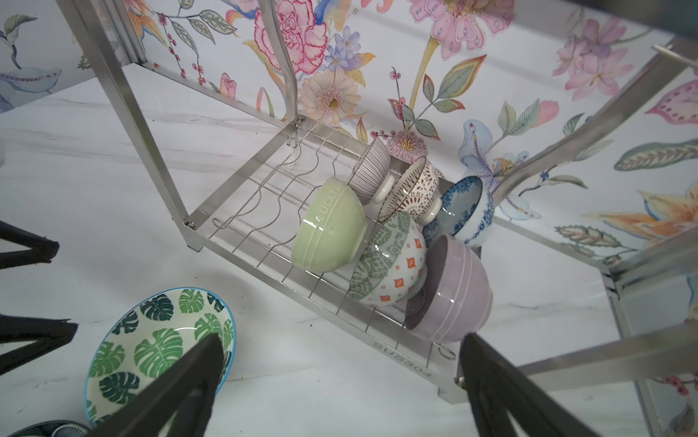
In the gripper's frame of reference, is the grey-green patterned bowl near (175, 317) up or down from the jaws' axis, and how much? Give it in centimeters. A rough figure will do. down: 14 centimeters
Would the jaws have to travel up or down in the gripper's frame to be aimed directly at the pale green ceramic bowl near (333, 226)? down
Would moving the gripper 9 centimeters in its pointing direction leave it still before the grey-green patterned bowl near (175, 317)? yes
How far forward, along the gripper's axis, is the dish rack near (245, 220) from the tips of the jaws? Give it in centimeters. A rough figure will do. about 29 centimeters
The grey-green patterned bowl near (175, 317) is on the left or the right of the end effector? left
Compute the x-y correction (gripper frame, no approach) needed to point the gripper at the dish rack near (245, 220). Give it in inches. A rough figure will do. left: 6 inches, down: 4 inches
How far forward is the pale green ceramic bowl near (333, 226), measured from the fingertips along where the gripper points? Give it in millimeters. about 161 millimeters
